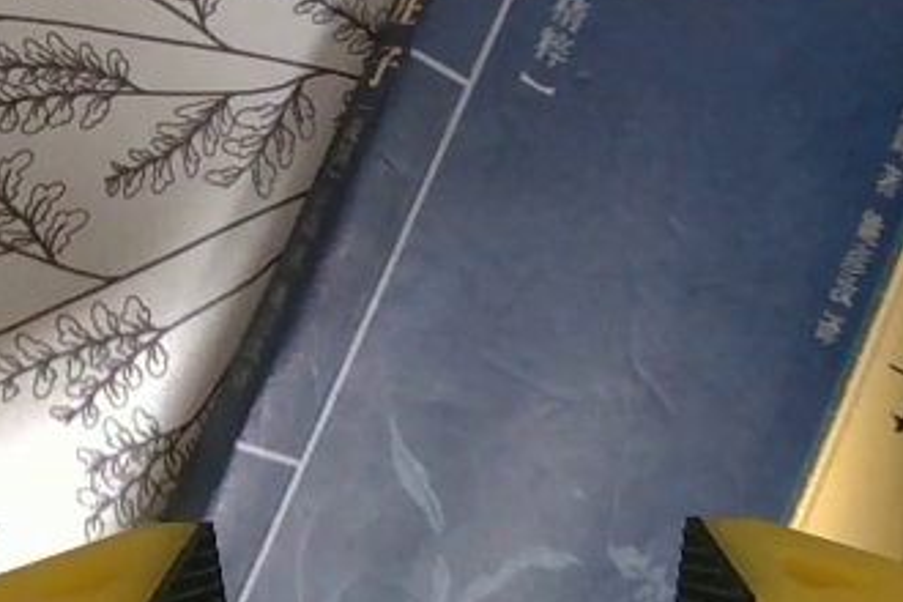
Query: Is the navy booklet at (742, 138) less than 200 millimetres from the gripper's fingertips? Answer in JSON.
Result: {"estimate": true}
